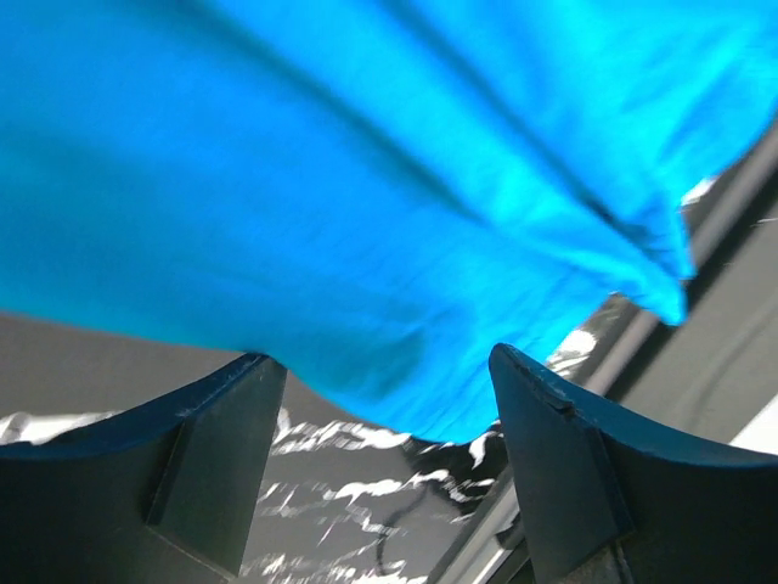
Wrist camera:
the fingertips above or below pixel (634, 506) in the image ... above
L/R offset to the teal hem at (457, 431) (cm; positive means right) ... 3.0
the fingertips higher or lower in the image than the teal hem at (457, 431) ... higher
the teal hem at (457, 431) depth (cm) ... 19.6
